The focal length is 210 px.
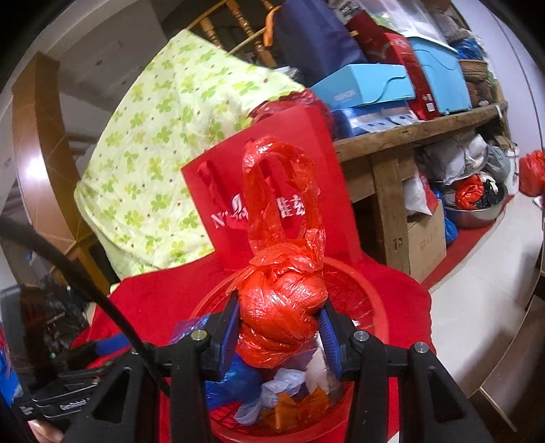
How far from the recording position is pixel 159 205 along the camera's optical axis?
3.374 ft

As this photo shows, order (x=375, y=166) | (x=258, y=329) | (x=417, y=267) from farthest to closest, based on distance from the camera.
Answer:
1. (x=417, y=267)
2. (x=375, y=166)
3. (x=258, y=329)

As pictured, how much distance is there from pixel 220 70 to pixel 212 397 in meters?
1.062

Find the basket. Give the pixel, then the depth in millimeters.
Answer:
(357, 283), 213 millimeters

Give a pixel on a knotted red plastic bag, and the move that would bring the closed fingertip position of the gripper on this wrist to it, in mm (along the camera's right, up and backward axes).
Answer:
(282,307), offset (2, 4, 31)

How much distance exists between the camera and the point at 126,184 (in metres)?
0.959

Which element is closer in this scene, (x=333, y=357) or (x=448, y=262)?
(x=333, y=357)

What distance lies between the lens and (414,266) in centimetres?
68.8

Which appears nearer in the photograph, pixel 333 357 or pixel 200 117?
pixel 333 357

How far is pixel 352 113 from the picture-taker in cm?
42.5

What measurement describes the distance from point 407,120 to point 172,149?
109.2 cm

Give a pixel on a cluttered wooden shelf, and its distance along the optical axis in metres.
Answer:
[419,133], 0.414 metres

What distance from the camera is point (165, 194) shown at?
3.366 feet

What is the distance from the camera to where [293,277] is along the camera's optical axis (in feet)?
0.347

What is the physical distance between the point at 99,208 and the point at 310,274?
137.7 cm

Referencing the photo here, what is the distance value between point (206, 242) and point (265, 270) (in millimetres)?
929

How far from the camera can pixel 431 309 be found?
61.9 cm

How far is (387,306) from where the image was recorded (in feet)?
1.033

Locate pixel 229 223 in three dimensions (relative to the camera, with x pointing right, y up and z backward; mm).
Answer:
(-96, 35, -427)

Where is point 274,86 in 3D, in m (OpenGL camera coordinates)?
(-0.005, 0.492, -0.539)

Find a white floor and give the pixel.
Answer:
(483, 279)
